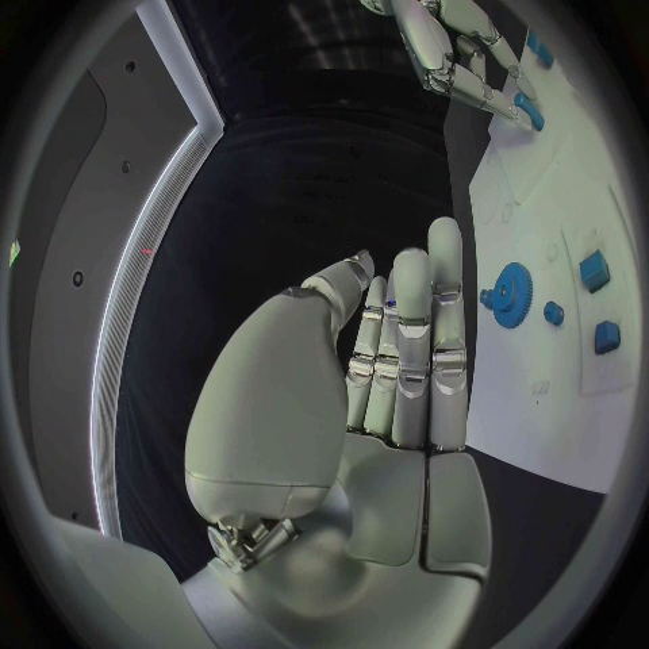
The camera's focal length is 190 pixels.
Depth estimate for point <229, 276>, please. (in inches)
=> 27.3in
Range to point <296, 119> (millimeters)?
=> 834mm
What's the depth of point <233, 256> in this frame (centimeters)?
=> 70.9cm
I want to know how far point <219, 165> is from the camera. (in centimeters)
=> 86.0cm
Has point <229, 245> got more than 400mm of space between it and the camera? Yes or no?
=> Yes
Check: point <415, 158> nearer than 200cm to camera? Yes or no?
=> Yes
